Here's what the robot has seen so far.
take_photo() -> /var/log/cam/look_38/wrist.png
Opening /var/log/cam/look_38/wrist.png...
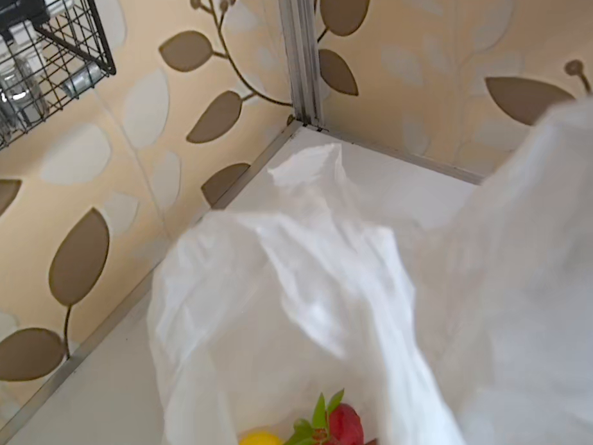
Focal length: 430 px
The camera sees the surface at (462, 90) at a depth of 595 mm.
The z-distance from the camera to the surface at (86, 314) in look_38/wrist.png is 520 mm.
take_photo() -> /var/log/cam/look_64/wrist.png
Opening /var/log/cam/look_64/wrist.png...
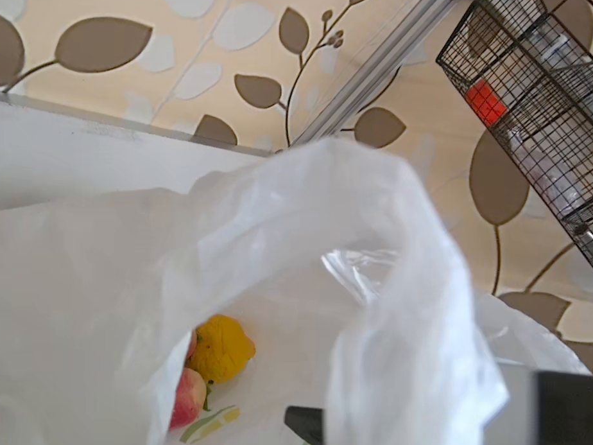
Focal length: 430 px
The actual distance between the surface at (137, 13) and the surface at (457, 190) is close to 511 mm.
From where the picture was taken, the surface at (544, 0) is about 629 mm away.
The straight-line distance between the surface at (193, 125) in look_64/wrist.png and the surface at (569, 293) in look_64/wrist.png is 580 mm.
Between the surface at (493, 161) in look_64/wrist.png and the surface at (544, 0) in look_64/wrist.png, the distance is 206 mm.
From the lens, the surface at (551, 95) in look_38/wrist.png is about 538 mm away.
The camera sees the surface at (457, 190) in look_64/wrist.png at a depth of 698 mm.
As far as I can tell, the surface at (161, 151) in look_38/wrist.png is 537 mm from the camera.
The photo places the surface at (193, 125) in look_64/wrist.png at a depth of 681 mm.
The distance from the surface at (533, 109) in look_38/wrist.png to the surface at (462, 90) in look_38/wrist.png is 86 mm.
